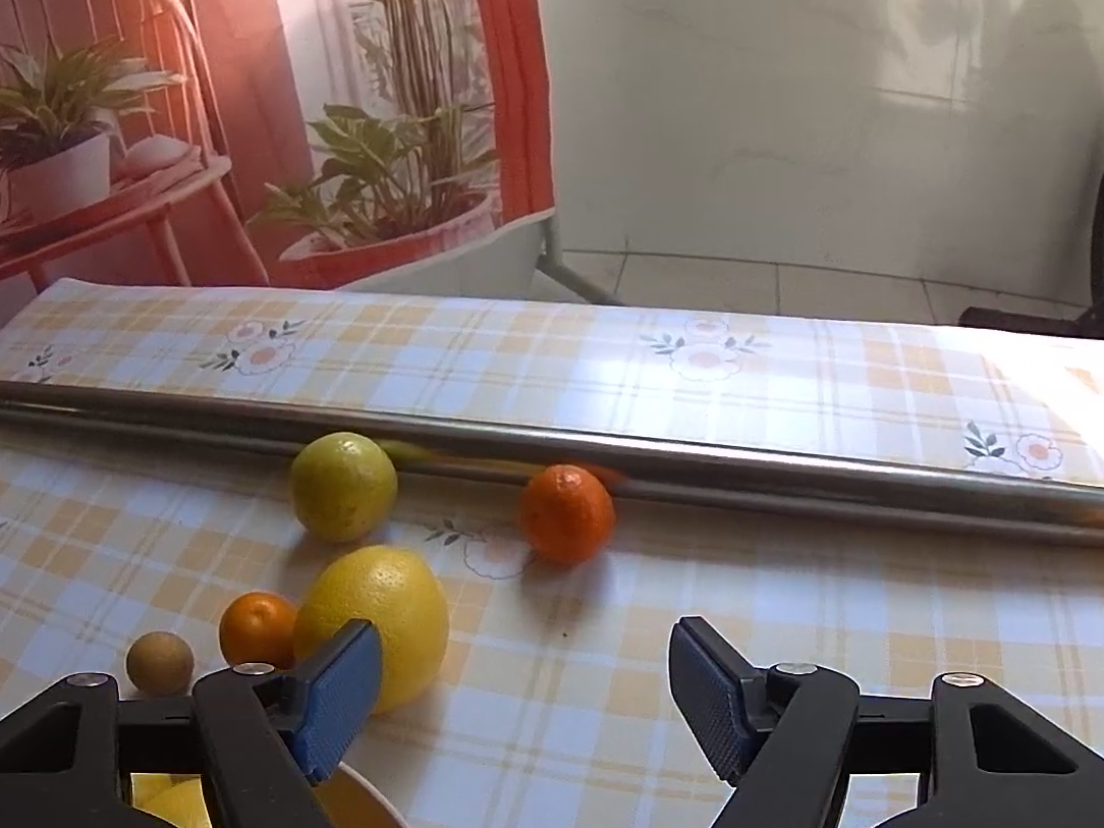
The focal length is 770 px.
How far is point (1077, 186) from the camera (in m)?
1.08
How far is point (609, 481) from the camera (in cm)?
32.9
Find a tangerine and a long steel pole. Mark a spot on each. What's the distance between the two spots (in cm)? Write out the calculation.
Tangerine: pixel (569, 516), depth ≈ 30.1 cm
Long steel pole: pixel (875, 494), depth ≈ 29.9 cm
Difference across the image ≈ 13.0 cm
Depth difference = 30.1 - 29.9 = 0.2 cm
Straight-line distance = √(difference across the image² + depth difference²) = √(13.0² + 0.2²) = 13.0 cm
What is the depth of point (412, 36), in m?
0.94
